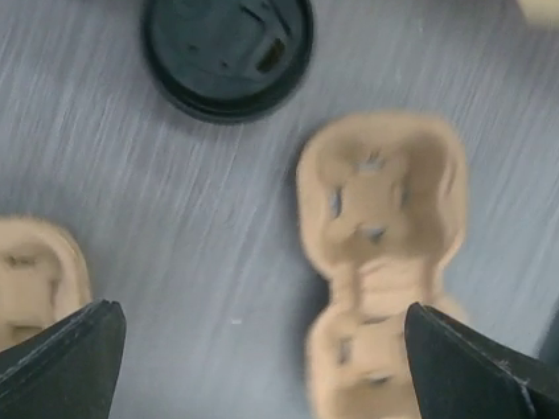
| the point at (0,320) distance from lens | 33.6 cm |
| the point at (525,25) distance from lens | 35.6 cm |
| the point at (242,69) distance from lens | 25.3 cm |
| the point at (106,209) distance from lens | 35.9 cm |
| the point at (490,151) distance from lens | 36.0 cm |
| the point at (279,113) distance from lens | 35.7 cm |
